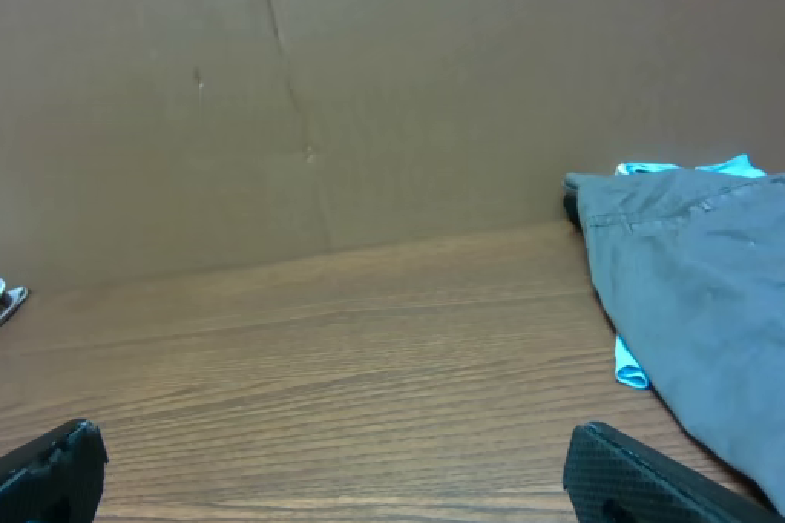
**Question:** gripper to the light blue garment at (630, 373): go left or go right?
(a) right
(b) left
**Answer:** a

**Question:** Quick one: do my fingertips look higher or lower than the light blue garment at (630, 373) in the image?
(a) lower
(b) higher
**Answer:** a

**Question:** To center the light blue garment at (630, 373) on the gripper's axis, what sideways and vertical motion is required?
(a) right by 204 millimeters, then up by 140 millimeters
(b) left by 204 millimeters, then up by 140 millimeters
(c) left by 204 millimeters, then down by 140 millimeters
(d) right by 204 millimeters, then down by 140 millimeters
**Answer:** d

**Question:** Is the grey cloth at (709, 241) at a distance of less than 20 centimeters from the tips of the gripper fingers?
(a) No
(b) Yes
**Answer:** a

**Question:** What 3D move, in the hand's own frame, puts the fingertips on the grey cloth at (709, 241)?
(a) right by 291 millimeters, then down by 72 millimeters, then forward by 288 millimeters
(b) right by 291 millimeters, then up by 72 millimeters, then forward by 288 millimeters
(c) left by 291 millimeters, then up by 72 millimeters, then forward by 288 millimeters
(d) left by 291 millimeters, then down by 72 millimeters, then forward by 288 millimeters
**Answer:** a

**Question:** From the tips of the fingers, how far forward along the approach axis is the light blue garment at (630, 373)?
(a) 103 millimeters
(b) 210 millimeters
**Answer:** b

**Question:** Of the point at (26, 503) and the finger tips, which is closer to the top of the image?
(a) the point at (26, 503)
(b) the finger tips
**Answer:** b

